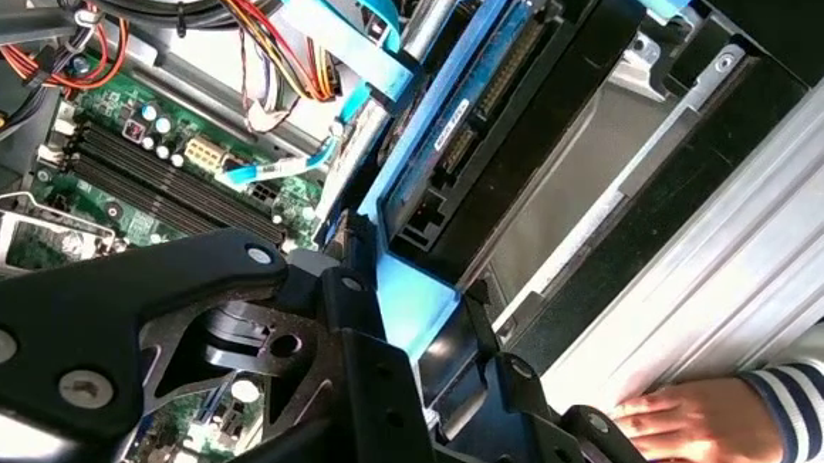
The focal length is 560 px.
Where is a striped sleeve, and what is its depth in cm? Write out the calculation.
Pixel: (790, 385)
Opposite edges: (783, 354), (819, 460)
Apparent span = √((819 - 783)² + (460 - 354)²) = 112 px
True span ≈ 7.9 cm
Depth = focal length · true span / apparent span = 560 · 7.9 / 112 = 39.5 cm
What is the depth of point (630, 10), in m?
0.120
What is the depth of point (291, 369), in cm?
11.1
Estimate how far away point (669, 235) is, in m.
0.187
